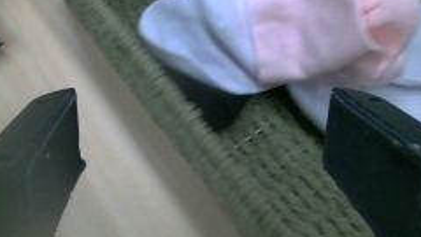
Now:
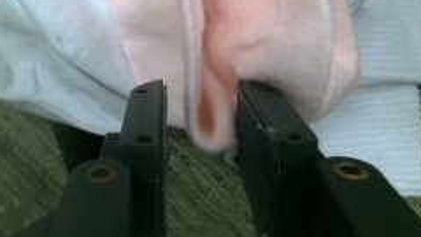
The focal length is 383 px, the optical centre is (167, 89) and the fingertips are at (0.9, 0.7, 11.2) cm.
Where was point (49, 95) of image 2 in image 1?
[192, 60]
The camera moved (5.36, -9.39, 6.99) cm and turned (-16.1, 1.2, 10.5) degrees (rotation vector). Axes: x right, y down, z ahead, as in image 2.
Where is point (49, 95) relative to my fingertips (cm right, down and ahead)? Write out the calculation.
Match in image 1: (192, 60)
Lens distortion: small
Without the rotation = (192, 60) rotated by (16.1, -1.2, -10.5) degrees = (169, -57)
Parallax in y = -57 - 95 = -152 px
Pixels from centre = -57 - 89 = -146 px
Depth = (focal length · move down - pixels from centre · move ahead) / parallax = (383 · (-9.39) - (-146) · 6.99) / (-152) = (-3596.37 - (-1020.54)) / (-152) = -2575.83 / (-152) = 16.9 cm
Right of the camera = (x - centre x) · depth / focal length = (49 - 167) · 16.9 / 383 = -5.2 cm
Down from the camera = (y - centre y) · depth / focal length = (95 - 89) · 16.9 / 383 = 0.3 cm
Offset = (right, down, depth) - fingertips = (-5.2, 0.3, 16.9) - (0.9, 0.7, 11.2) = (-6.1, -0.4, 5.7) cm
Between the fingers? no
